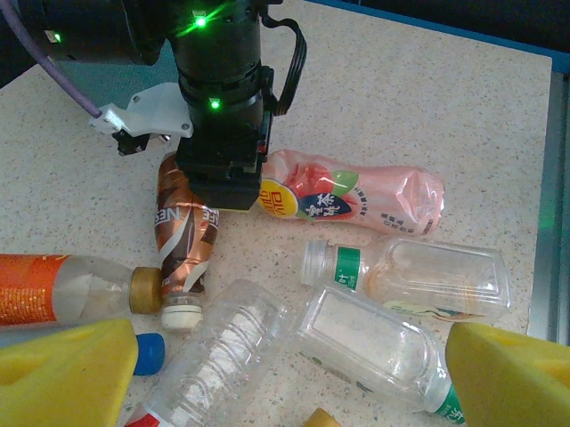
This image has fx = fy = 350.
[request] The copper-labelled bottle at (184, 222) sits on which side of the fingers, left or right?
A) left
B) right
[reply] A
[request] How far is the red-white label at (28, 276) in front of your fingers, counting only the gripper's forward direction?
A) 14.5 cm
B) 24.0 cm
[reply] A
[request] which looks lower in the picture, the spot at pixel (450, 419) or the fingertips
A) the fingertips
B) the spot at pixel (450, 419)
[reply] B
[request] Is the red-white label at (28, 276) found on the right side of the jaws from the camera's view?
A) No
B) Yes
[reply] A
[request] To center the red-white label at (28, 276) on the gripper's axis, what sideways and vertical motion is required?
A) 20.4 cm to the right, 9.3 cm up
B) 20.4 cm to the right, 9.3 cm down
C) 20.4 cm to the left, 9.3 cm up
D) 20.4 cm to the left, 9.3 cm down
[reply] D
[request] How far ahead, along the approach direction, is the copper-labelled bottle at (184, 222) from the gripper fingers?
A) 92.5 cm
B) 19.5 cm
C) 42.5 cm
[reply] B
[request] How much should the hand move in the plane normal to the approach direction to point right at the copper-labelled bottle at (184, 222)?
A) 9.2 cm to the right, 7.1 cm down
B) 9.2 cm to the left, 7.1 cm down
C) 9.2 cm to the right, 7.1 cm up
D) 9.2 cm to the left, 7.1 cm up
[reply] B
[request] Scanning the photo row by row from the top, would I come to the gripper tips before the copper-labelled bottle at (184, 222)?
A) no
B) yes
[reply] A
